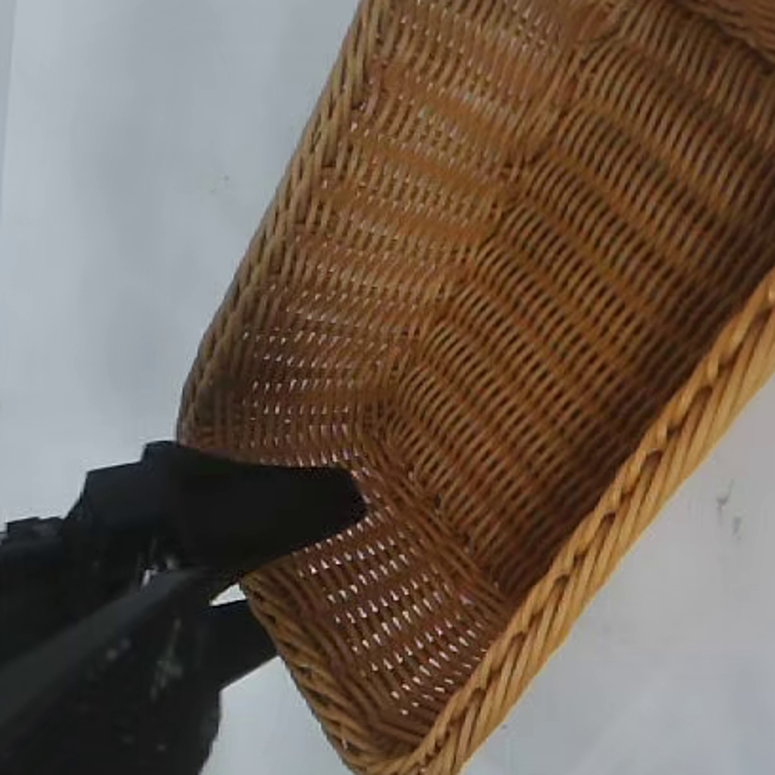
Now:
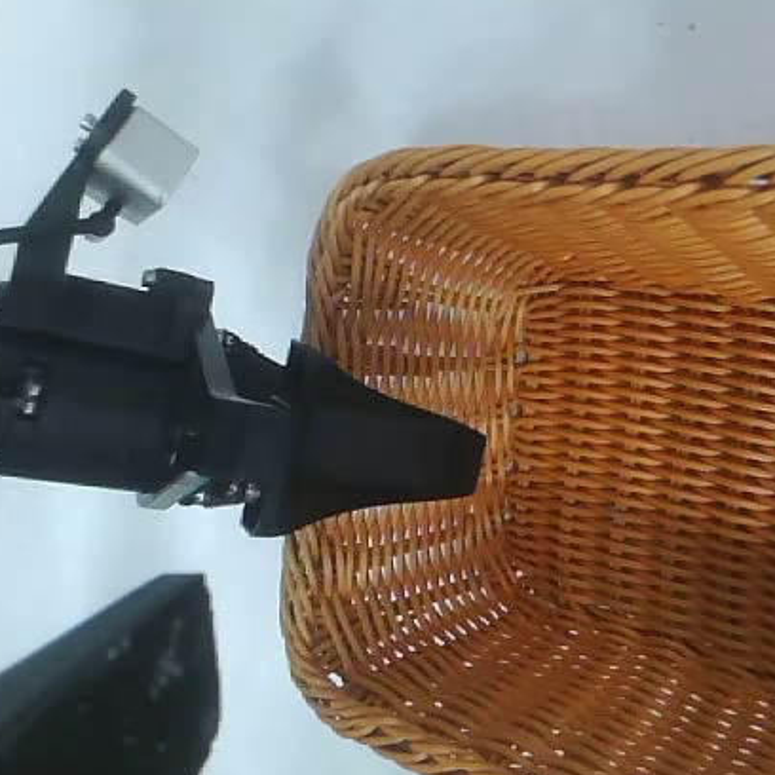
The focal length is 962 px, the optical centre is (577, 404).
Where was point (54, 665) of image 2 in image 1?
on the gripper
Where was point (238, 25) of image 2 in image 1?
[256, 49]
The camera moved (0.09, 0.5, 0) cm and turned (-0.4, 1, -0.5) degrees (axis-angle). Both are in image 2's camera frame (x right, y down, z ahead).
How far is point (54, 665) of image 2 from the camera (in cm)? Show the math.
In image 1: it moves with the camera, so can't triangulate
Estimated depth: about 9.1 cm
